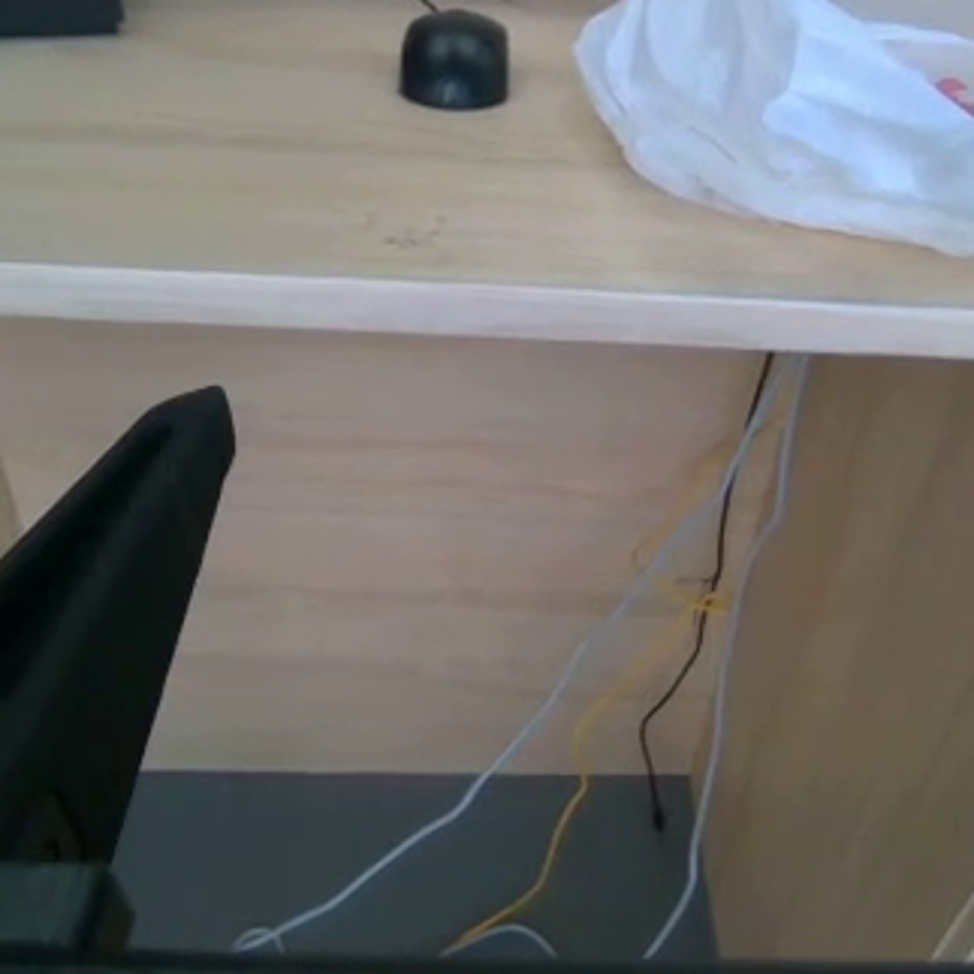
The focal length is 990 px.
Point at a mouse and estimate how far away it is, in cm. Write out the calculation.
Pixel: (456, 61)
Edges: (402, 60), (508, 60)
Size in the image = 508 − 402 = 106 px
Physical size ≈ 4.7 cm
Depth = focal length × physical size ÷ size in the image = 990 × 4.7 ÷ 106 = 43.9 cm
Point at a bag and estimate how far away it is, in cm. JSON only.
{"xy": [924, 88], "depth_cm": 28.4}
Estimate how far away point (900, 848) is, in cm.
64.9
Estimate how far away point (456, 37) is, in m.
0.432
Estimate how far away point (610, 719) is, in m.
1.115
